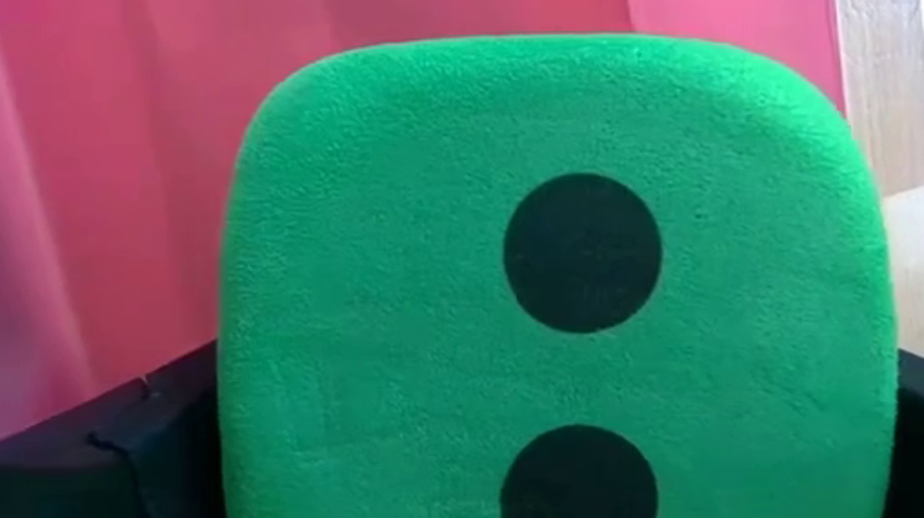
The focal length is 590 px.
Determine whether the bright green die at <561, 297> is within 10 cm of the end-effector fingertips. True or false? True
